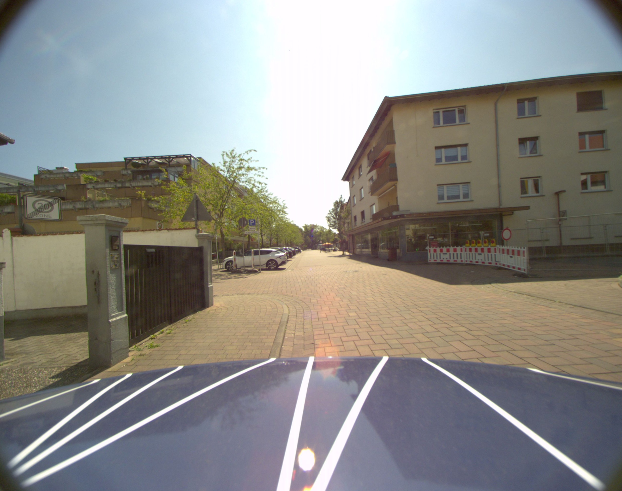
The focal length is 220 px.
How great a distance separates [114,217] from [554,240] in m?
32.5

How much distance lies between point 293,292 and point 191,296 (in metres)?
3.56

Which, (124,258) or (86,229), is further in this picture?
(124,258)

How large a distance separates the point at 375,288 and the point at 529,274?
7.17 meters

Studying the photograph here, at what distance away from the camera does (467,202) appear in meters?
15.8

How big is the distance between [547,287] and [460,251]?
630cm

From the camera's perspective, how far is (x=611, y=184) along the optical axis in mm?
15017

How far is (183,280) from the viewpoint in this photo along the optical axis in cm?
475

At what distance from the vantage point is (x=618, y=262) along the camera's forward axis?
35.2 ft

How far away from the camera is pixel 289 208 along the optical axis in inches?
1393

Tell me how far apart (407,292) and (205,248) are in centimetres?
601

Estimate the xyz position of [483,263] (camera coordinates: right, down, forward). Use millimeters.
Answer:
(8667, 786, 11078)

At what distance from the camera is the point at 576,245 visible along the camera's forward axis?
1527cm

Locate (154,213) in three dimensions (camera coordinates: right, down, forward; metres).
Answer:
(-13.15, -2.86, 18.25)

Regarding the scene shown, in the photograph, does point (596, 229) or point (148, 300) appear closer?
point (148, 300)

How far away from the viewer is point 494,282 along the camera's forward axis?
26.3ft

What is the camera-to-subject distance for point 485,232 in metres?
16.6

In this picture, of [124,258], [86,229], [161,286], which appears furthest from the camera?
[161,286]

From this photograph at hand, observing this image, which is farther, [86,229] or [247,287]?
[247,287]

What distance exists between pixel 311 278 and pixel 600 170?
21531mm

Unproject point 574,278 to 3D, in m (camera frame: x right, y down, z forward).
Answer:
(9.89, 1.14, 8.23)

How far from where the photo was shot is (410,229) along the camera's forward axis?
19.7 metres

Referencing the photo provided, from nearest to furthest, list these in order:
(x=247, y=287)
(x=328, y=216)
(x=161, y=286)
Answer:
(x=161, y=286) < (x=247, y=287) < (x=328, y=216)
